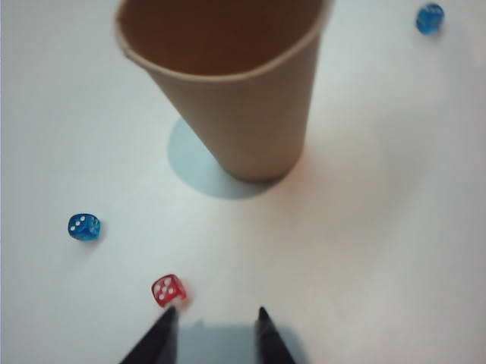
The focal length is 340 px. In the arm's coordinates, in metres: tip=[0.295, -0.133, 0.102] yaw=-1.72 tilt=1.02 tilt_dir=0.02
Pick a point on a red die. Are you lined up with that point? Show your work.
Red die: at (168, 287)
Spot straight below the gripper: (266, 339)
Offset right in the picture ~ -0.043 m
Offset up in the picture ~ 0.020 m
Picture right, in the arm's axes = (cos(yaw), sin(yaw)) = (cos(-1.72), sin(-1.72)) = (-0.149, -0.989)
Picture up, in the arm's axes = (-sin(yaw), cos(yaw)) = (0.989, -0.149)
Move = offset right * picture right + offset up * picture up = -0.043 * (-0.149, -0.989) + 0.020 * (0.989, -0.149) = (0.026, 0.040) m
Target = tip + move = (0.295, -0.133) + (0.026, 0.040) = (0.321, -0.093) m
Length of the move = sqrt(0.026**2 + 0.040**2) = 0.048 m
Lined up (within 0.02 m)? 0.048 >= 0.02, so no
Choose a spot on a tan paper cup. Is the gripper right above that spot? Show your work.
Tan paper cup: at (231, 62)
Spot straight below the gripper: (266, 339)
Offset right in the picture ~ -0.009 m
Offset up in the picture ~ 0.125 m
Picture right, in the arm's axes = (cos(yaw), sin(yaw)) = (cos(-1.72), sin(-1.72)) = (-0.149, -0.989)
Picture up, in the arm's axes = (-sin(yaw), cos(yaw)) = (0.989, -0.149)
Move = offset right * picture right + offset up * picture up = -0.009 * (-0.149, -0.989) + 0.125 * (0.989, -0.149) = (0.125, -0.010) m
Target = tip + move = (0.295, -0.133) + (0.125, -0.010) = (0.420, -0.143) m
Length of the move = sqrt(0.125**2 + (-0.010)**2) = 0.125 m
Lined up (within 0.02 m)? 0.125 >= 0.02, so no
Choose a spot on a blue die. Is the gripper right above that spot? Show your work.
Blue die: at (83, 225)
Spot straight below the gripper: (266, 339)
Offset right in the picture ~ -0.093 m
Offset up in the picture ~ 0.052 m
Picture right, in the arm's axes = (cos(yaw), sin(yaw)) = (cos(-1.72), sin(-1.72)) = (-0.149, -0.989)
Picture up, in the arm's axes = (-sin(yaw), cos(yaw)) = (0.989, -0.149)
Move = offset right * picture right + offset up * picture up = -0.093 * (-0.149, -0.989) + 0.052 * (0.989, -0.149) = (0.065, 0.084) m
Target = tip + move = (0.295, -0.133) + (0.065, 0.084) = (0.360, -0.049) m
Length of the move = sqrt(0.065**2 + 0.084**2) = 0.106 m
Lined up (within 0.02 m)? 0.106 >= 0.02, so no
